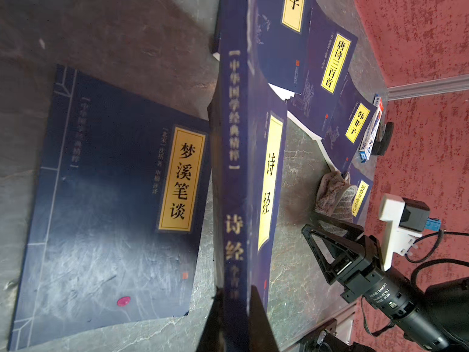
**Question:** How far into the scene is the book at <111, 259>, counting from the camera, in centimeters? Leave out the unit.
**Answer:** 17.9

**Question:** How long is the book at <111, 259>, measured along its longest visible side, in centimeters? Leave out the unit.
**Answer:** 18.9

